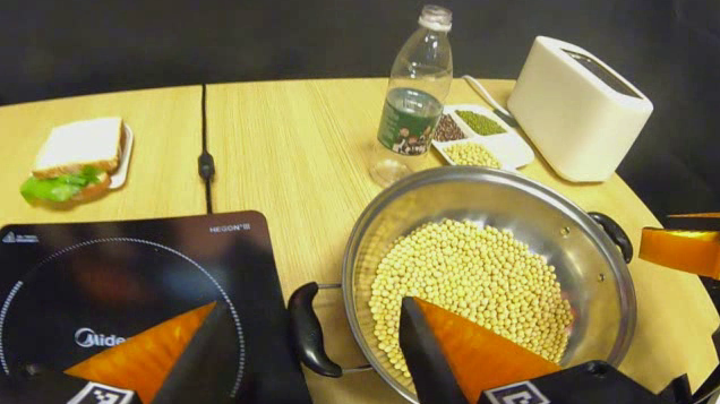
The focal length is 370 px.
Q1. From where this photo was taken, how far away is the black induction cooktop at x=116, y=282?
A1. 23.5 centimetres

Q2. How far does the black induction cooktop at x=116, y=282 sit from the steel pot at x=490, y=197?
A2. 35.1 centimetres

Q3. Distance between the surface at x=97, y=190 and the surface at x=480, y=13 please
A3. 70.1 centimetres

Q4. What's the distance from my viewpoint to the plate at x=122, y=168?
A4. 36.5 centimetres

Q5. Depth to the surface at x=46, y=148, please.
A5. 32.0 centimetres

